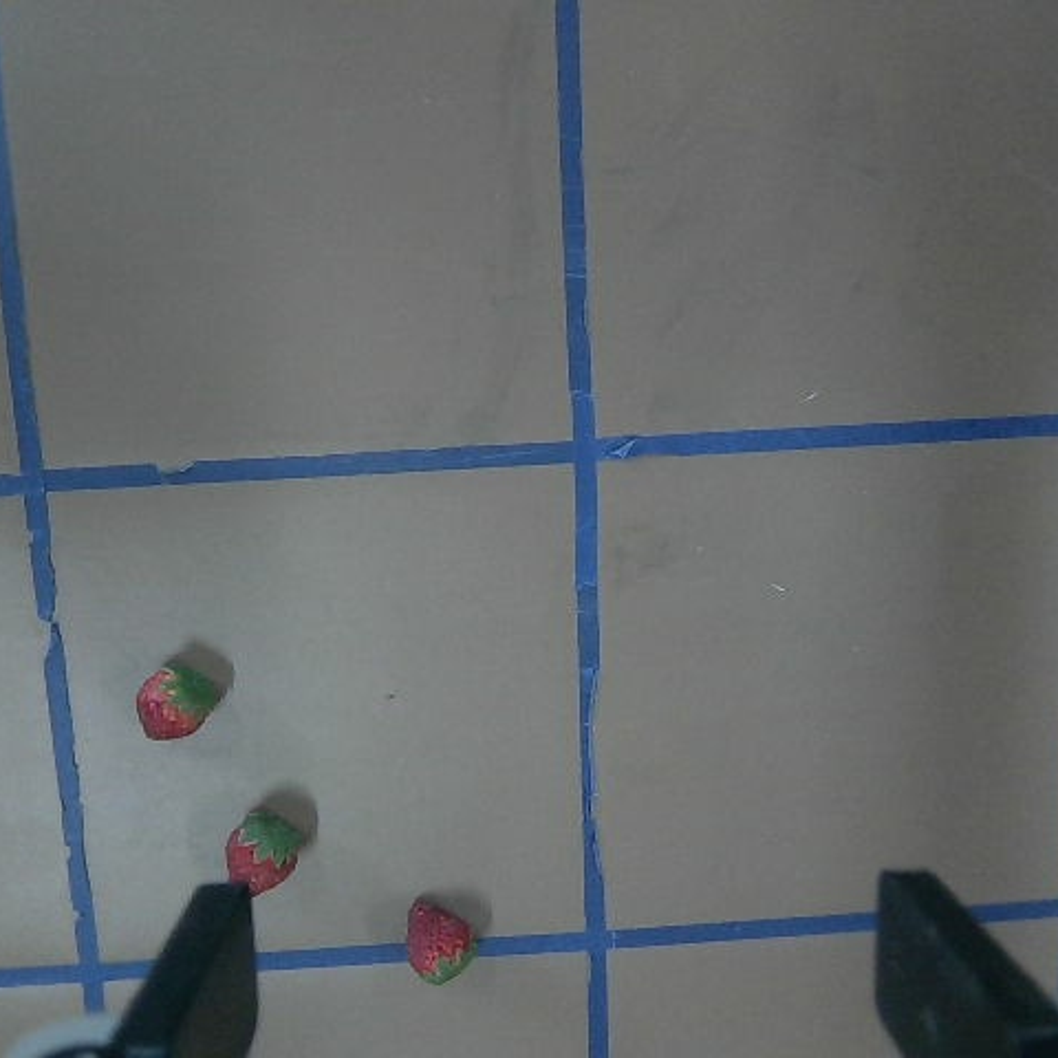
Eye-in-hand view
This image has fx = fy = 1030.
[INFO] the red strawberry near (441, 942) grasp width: 3.0 cm
